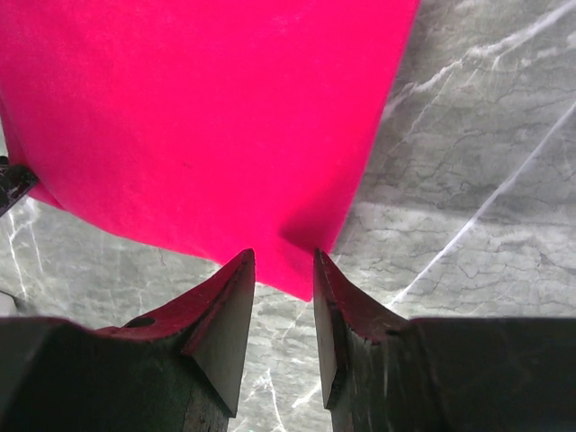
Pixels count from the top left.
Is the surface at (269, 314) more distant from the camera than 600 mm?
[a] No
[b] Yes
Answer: [a] No
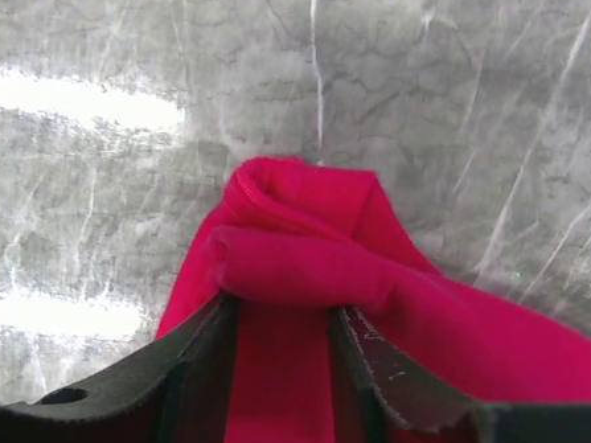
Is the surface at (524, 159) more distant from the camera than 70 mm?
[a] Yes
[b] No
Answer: [a] Yes
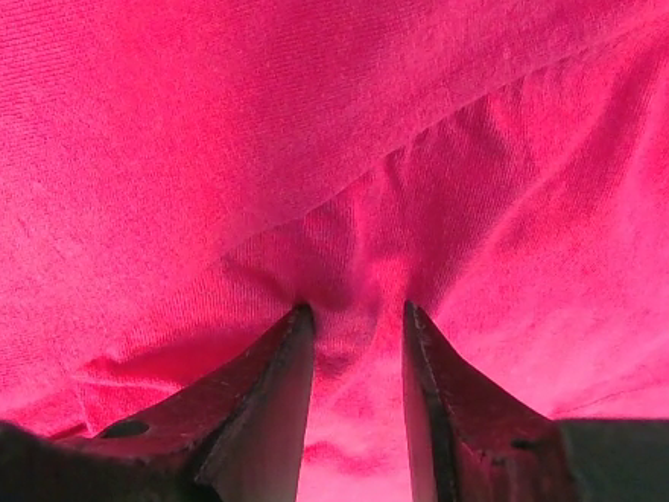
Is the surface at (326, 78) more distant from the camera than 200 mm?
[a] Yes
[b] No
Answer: [b] No
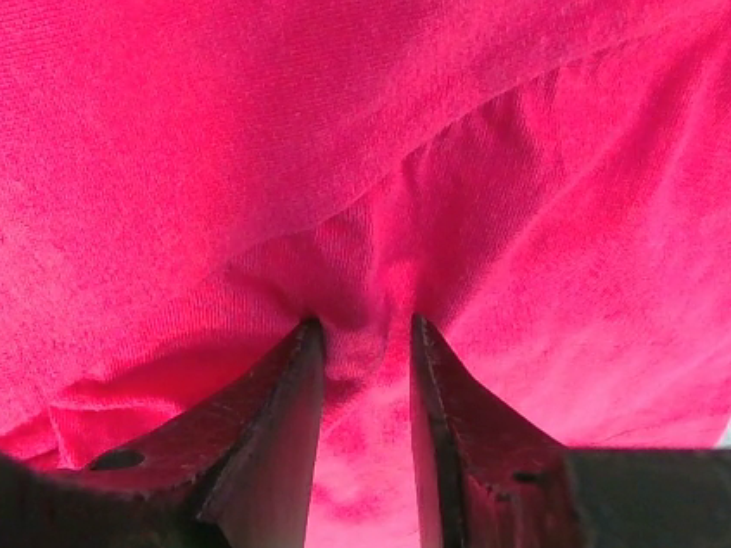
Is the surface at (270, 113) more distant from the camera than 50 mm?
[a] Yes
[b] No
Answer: [a] Yes
